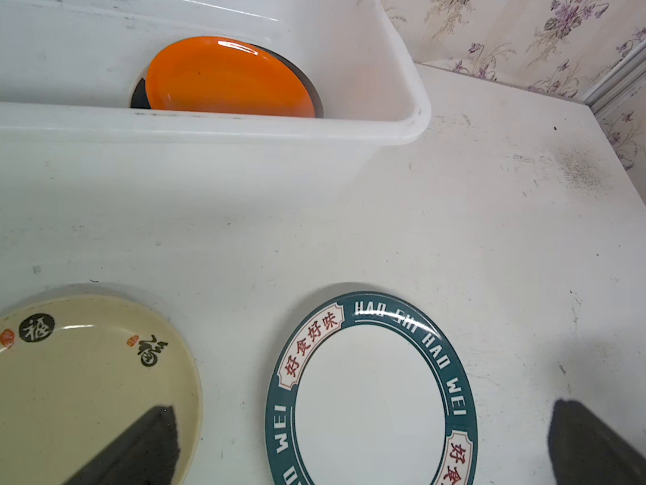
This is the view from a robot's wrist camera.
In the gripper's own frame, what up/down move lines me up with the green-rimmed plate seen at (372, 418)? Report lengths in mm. 197 mm down
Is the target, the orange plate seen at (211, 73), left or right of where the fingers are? Left
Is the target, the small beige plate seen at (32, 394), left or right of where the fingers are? Left
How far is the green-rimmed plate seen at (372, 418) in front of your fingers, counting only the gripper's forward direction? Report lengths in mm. 143 mm
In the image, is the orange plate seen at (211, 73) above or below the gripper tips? Above
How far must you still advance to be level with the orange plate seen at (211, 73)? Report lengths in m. 0.333 m
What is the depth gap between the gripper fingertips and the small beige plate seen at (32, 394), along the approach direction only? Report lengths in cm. 9.7 cm
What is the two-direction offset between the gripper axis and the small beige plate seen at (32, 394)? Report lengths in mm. 203 mm left, then 113 mm down
